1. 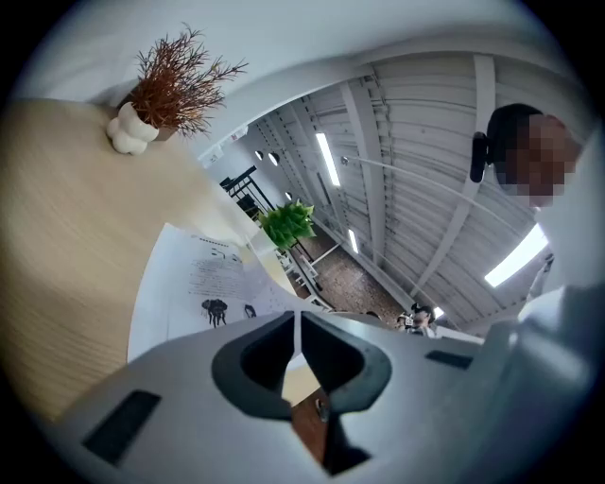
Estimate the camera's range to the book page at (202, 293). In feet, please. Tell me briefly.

It's roughly 0.6 feet from the lens.

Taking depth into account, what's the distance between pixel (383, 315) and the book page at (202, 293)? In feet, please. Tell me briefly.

Best guess: 15.5 feet.

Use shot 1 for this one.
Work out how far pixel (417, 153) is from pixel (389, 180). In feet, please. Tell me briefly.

I'd say 2.6 feet.

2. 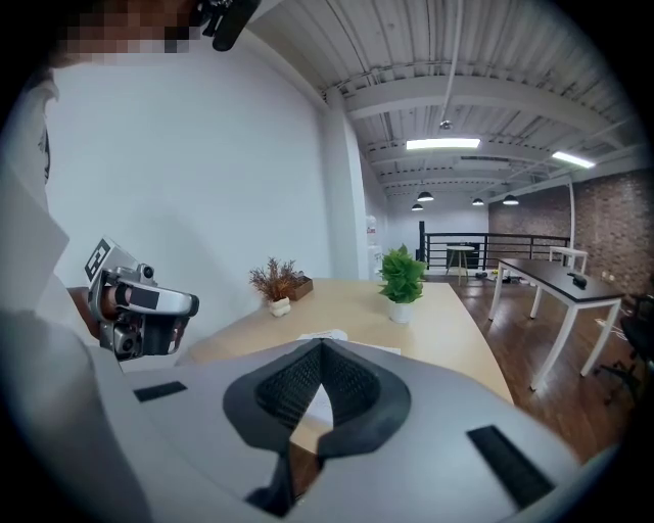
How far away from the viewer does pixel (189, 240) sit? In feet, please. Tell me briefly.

I'd say 1.6 feet.

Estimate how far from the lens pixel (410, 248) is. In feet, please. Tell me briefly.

The depth is 15.7 feet.

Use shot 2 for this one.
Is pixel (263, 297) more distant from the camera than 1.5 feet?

yes

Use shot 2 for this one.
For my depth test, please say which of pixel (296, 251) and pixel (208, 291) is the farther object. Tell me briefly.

Pixel (296, 251) sits farther back.

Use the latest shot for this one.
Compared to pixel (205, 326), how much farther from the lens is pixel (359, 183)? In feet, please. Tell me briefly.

By about 3.8 feet.

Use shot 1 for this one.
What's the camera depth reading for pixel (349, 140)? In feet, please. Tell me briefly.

Estimated at 7.9 feet.

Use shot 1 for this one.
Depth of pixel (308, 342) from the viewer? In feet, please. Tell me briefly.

Close to 0.3 feet.

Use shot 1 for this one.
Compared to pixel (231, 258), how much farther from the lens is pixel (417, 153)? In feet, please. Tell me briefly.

I'd say 4.0 feet.

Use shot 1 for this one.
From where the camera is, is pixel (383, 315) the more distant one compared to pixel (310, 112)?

yes

